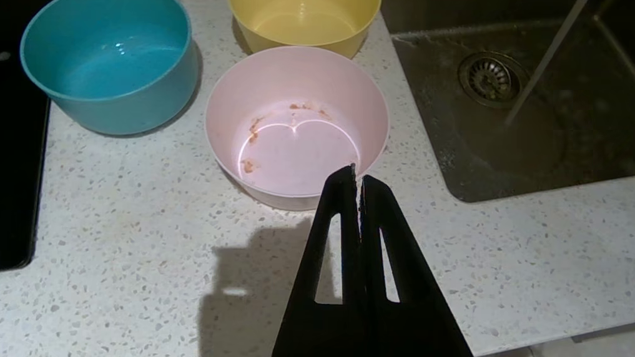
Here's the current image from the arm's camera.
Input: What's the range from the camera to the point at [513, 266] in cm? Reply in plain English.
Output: The distance from the camera to the point at [513, 266] comes out to 27.9 cm.
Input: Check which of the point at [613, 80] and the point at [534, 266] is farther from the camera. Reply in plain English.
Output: Given the point at [613, 80] and the point at [534, 266], the farther one from the lens is the point at [613, 80].
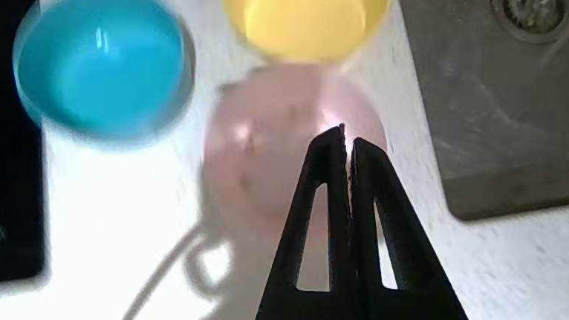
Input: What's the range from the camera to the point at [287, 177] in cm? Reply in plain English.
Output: The distance from the camera to the point at [287, 177] comes out to 36.4 cm.
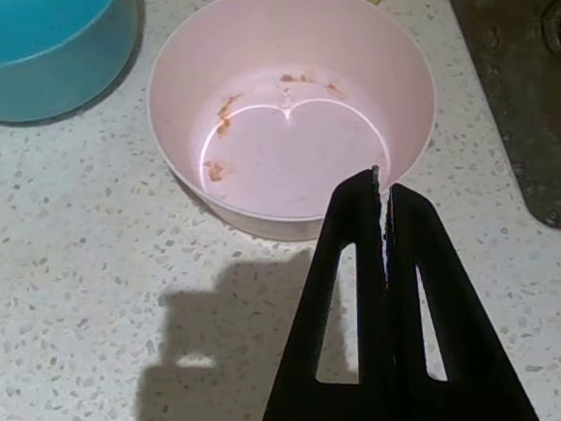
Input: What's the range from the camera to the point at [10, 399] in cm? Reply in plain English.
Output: The distance from the camera to the point at [10, 399] comes out to 26.2 cm.
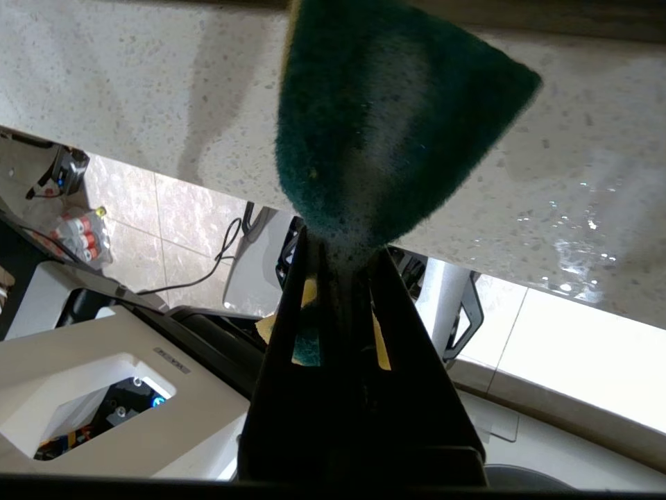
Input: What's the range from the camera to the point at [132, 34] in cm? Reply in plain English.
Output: The distance from the camera to the point at [132, 34] comes out to 23.9 cm.
